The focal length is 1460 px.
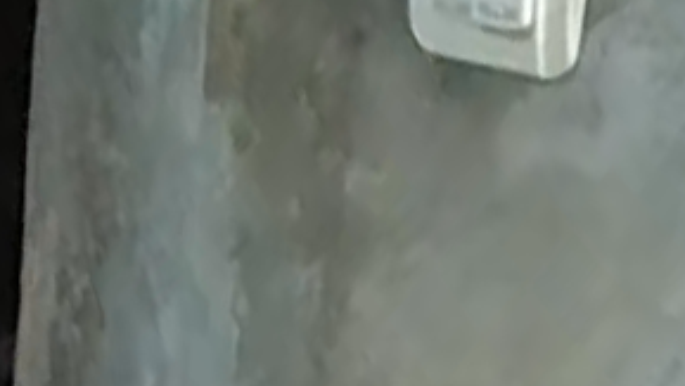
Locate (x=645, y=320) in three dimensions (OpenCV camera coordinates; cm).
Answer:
(10.3, 4.3, 49.8)

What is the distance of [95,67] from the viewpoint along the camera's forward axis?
79.8cm

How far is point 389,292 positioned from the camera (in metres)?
0.594

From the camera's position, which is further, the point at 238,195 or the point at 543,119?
the point at 238,195

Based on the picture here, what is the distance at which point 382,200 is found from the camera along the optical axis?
59.1 cm

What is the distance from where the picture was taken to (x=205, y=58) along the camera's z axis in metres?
0.707

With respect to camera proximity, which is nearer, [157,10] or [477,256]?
[477,256]

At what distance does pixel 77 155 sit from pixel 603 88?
1.286 feet

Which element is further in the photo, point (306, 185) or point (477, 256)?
point (306, 185)

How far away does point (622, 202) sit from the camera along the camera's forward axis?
503 millimetres

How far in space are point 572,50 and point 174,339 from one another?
0.302 meters

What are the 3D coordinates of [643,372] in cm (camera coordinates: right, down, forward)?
(10.3, 6.1, 50.1)

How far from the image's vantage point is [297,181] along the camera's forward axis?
64.8cm

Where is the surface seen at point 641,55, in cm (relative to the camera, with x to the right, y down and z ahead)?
(10.1, -4.7, 49.5)

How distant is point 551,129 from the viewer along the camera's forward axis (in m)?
0.523

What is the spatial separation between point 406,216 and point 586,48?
0.361ft

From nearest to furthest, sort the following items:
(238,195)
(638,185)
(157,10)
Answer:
1. (638,185)
2. (238,195)
3. (157,10)

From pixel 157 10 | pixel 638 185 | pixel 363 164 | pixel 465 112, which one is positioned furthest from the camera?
pixel 157 10

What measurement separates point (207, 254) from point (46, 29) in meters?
0.226

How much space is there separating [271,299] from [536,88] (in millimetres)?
189

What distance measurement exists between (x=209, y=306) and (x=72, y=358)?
137mm

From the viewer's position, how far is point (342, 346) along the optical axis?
62.2 cm

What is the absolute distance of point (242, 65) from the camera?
0.698 metres
